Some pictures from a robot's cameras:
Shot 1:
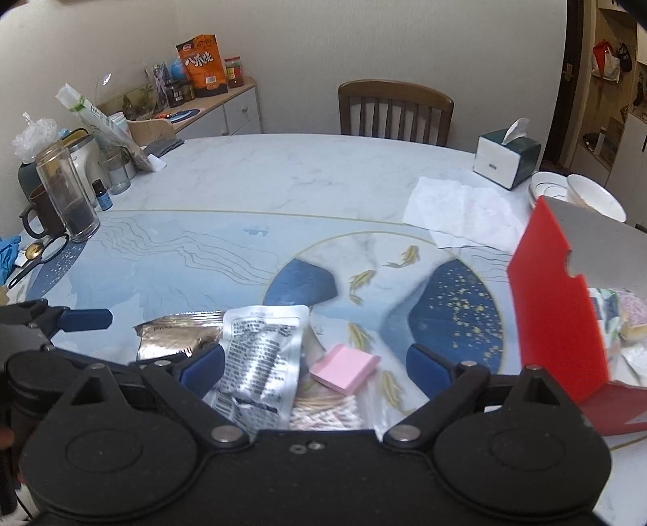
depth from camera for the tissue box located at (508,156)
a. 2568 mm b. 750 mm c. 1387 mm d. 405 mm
d
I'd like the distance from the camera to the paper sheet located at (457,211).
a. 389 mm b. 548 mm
a
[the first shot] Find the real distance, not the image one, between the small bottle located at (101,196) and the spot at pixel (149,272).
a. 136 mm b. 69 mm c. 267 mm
c
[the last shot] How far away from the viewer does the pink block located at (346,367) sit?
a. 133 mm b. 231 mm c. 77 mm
b
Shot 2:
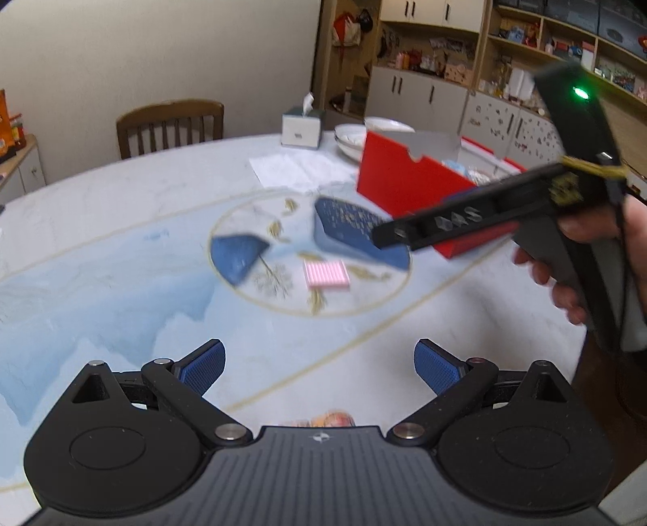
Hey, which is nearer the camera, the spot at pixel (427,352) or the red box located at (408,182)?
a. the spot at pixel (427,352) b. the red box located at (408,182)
a
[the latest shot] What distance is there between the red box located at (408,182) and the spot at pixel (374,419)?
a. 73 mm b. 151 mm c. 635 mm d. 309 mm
d
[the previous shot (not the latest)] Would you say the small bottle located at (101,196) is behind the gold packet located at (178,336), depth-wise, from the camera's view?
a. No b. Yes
b
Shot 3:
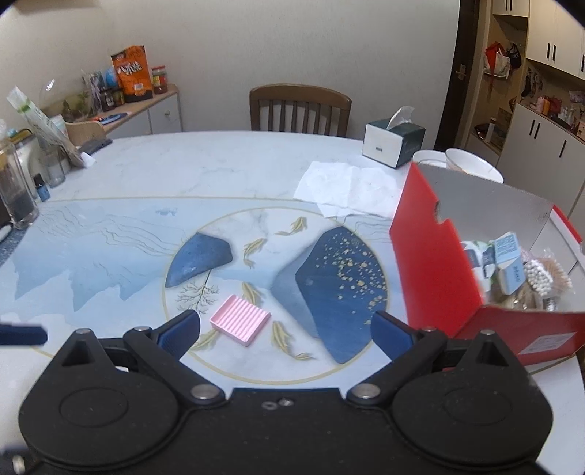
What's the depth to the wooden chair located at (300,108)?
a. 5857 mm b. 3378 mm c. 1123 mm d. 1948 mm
c
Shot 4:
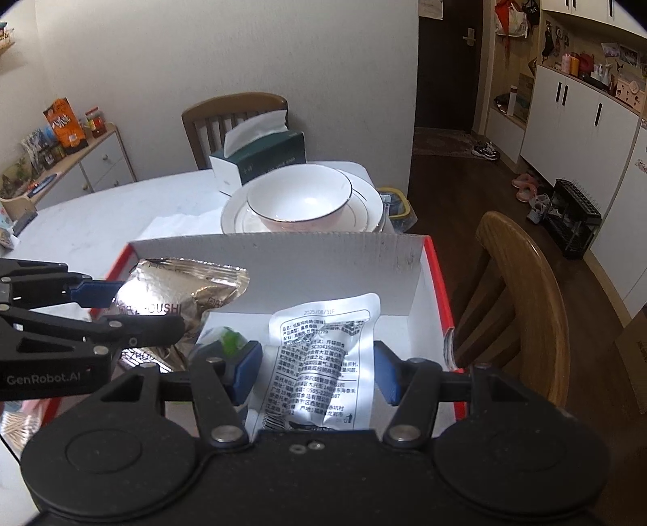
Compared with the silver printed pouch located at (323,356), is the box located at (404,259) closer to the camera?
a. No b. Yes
a
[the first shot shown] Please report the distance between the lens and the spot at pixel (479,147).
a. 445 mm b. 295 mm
a
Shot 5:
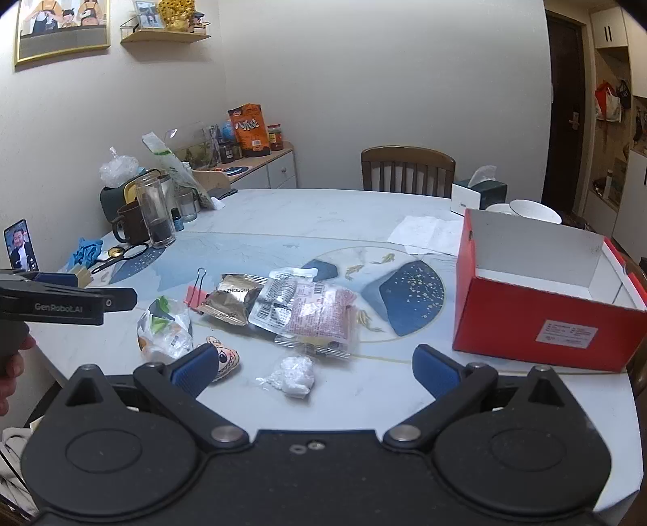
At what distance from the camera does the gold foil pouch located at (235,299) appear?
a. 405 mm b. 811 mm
a
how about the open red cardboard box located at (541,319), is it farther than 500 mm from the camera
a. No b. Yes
a
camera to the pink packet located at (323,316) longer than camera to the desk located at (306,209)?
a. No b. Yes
a
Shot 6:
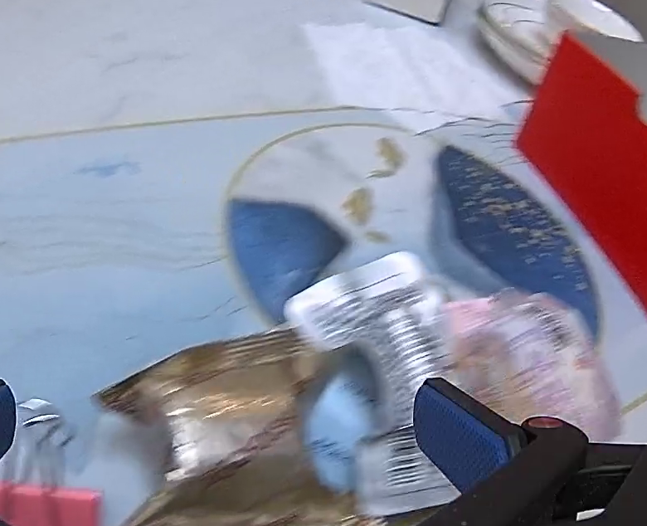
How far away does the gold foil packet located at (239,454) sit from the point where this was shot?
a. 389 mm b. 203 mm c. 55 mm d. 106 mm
b
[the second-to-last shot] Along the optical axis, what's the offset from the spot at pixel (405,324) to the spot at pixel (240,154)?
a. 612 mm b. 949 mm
b
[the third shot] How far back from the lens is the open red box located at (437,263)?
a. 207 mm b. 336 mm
a
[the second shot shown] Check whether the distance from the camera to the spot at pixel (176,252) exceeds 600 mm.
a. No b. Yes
a
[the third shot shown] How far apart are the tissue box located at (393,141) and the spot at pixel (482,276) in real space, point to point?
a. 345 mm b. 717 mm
a
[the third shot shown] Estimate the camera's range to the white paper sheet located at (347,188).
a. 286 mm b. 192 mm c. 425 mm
c
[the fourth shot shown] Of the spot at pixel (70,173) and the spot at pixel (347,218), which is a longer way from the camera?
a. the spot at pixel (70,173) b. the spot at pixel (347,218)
a
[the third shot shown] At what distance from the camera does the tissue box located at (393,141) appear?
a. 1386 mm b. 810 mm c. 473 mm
c
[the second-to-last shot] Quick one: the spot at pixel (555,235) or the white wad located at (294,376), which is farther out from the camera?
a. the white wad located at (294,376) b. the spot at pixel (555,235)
b
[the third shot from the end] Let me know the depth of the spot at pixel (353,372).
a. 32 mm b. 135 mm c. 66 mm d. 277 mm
b
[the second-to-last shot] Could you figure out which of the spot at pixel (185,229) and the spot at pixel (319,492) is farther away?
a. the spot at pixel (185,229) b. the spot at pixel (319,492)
a
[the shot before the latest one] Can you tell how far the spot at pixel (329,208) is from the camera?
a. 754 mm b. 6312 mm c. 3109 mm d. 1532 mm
a
